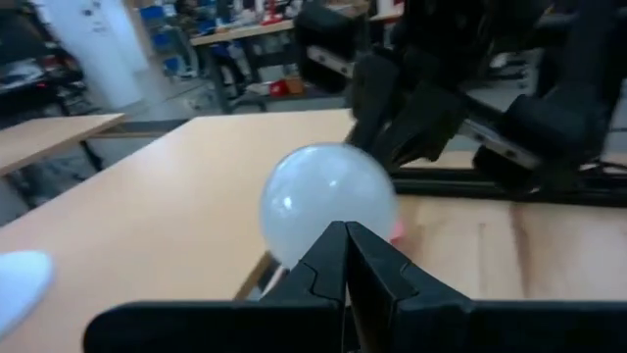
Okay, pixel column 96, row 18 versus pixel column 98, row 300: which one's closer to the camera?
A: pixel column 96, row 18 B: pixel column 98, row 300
B
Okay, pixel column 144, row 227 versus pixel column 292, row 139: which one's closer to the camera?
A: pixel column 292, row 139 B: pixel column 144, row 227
B
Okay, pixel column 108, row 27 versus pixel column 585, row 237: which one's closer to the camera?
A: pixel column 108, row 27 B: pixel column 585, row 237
B
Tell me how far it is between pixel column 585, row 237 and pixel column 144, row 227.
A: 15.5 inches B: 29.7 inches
B
